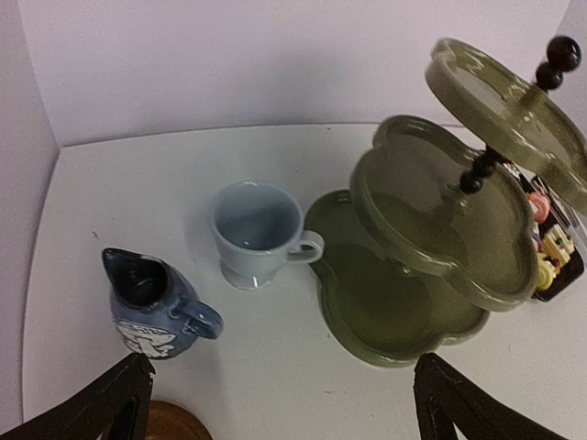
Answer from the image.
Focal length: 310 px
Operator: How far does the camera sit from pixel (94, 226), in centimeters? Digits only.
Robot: 35
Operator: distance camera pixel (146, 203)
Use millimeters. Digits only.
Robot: 392
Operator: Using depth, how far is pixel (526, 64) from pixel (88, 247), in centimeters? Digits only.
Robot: 100
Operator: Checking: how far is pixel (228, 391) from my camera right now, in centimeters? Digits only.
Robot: 26
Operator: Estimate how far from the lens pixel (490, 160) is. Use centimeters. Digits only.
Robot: 24
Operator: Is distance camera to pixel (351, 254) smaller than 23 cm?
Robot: nope
